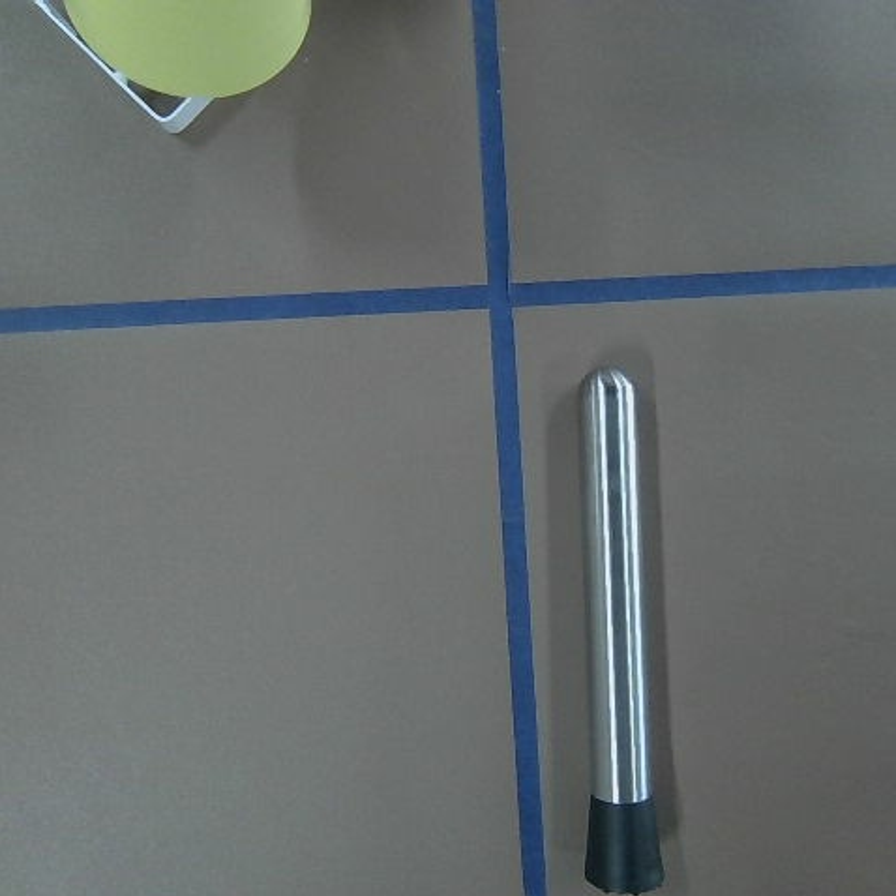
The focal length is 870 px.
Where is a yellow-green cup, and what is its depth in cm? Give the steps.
Pixel: (182, 47)
Endpoints: (94, 48), (297, 48)
Apparent size = 297 - 94 = 203 px
Real size ≈ 6.1 cm
Distance from the camera = focal length * real size / apparent size = 870 * 6.1 / 203 = 26.1 cm
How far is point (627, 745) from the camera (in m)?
0.358
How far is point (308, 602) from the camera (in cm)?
36.3
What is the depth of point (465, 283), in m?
0.363
